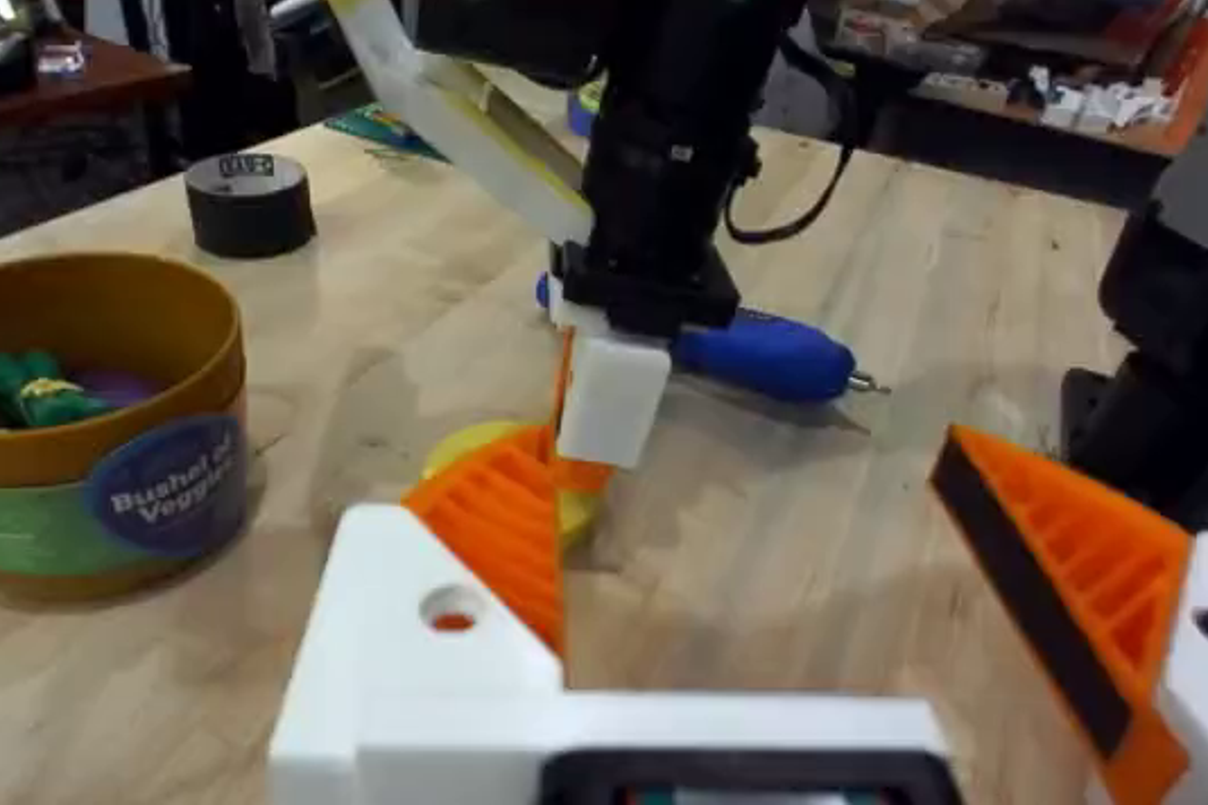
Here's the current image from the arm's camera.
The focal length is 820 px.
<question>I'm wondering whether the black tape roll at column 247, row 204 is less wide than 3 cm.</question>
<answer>no</answer>
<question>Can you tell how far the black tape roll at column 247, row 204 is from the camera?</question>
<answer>It's roughly 57 cm from the lens.</answer>
